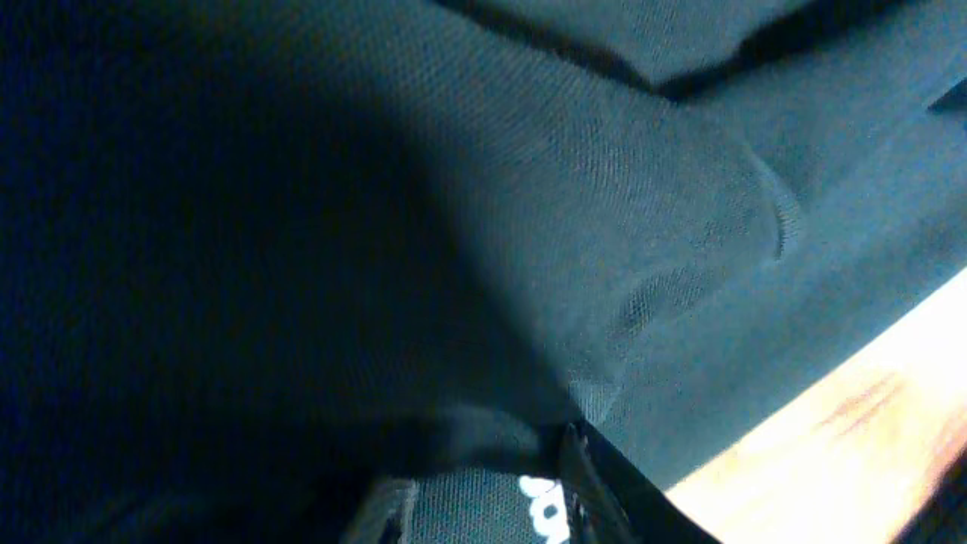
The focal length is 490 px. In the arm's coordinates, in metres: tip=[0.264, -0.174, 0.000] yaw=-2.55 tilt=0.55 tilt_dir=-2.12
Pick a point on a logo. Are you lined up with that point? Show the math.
Logo: pixel (538, 508)
Where the gripper would land: (473, 436)
Offset right in the picture ≈ 0.014 m
Offset up in the picture ≈ -0.019 m
Picture right, in the arm's axes = (cos(yaw), sin(yaw)) = (cos(-2.55), sin(-2.55)) = (-0.830, -0.558)
Picture up, in the arm's axes = (-sin(yaw), cos(yaw)) = (0.558, -0.830)
Move = offset right × picture right + offset up × picture up = 0.014 × (-0.830, -0.558) + (-0.019) × (0.558, -0.830) = (-0.022, 0.008) m
Target = tip + move = (0.264, -0.174) + (-0.022, 0.008) = (0.242, -0.166) m
Distance to move = √((-0.022)² + 0.008²) = 0.023 m
Lined up (within 0.02 m)? 0.023 ≥ 0.02, so no
